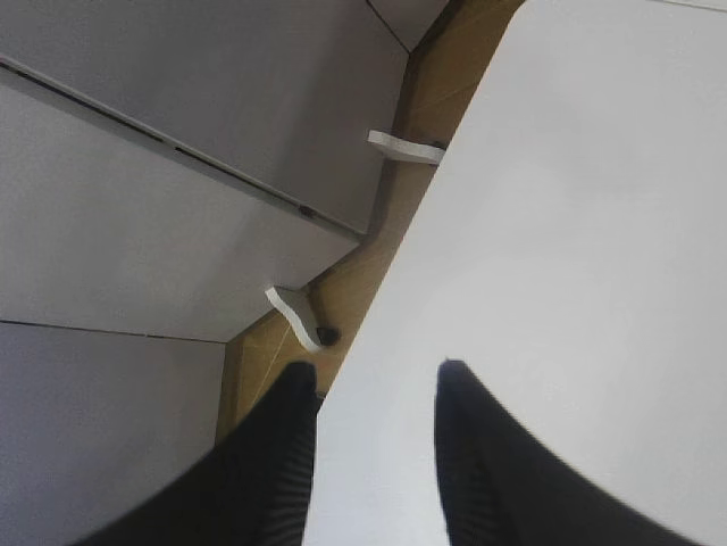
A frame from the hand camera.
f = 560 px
distance camera to the spot at pixel 437,220: 0.39m
dist the spot at pixel 539,383 to the spot at pixel 478,348: 0.04m
farther one between the spot at pixel 557,369 and the spot at pixel 410,279: The spot at pixel 410,279
depth to the spot at pixel 537,191: 0.36m
depth reading for the spot at pixel 539,383: 0.33m
range to the spot at pixel 478,348: 0.35m
